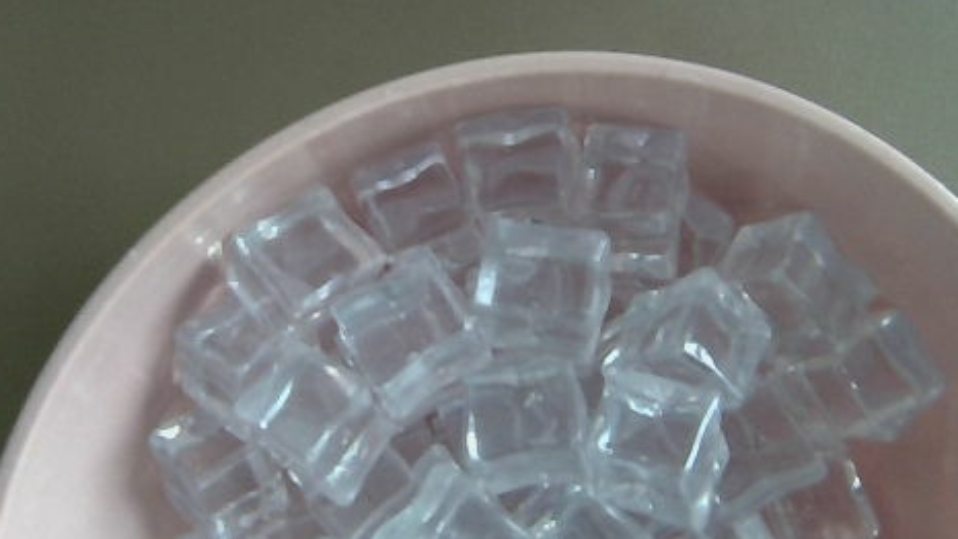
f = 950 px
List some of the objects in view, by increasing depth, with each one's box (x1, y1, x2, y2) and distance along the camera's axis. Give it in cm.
- clear plastic ice cube: [454, 107, 580, 218], 18.9 cm
- clear plastic ice cube: [234, 339, 395, 506], 19.3 cm
- clear plastic ice cube: [471, 218, 611, 364], 19.3 cm
- clear plastic ice cube: [578, 123, 689, 282], 19.3 cm
- clear plastic ice cube: [226, 187, 384, 317], 19.4 cm
- clear plastic ice cube: [329, 249, 491, 422], 19.4 cm
- clear plastic ice cube: [609, 270, 773, 407], 19.4 cm
- clear plastic ice cube: [465, 358, 588, 494], 19.6 cm
- clear plastic ice cube: [349, 142, 479, 270], 19.6 cm
- clear plastic ice cube: [720, 212, 876, 358], 19.7 cm
- clear plastic ice cube: [590, 364, 728, 529], 19.7 cm

